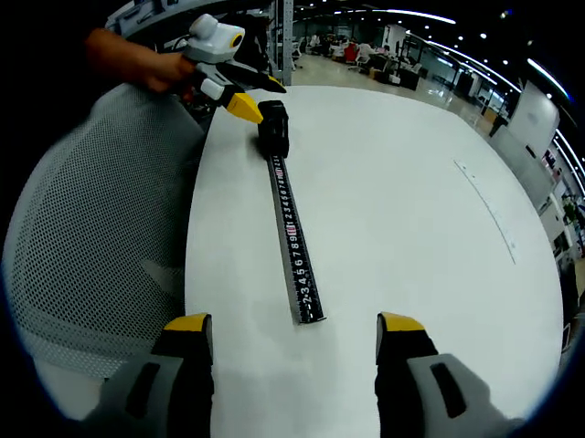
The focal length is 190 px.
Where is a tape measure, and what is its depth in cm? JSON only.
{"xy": [299, 276], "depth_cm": 18.7}
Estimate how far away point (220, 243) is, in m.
0.218
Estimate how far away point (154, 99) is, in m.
0.202
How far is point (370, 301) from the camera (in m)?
0.184
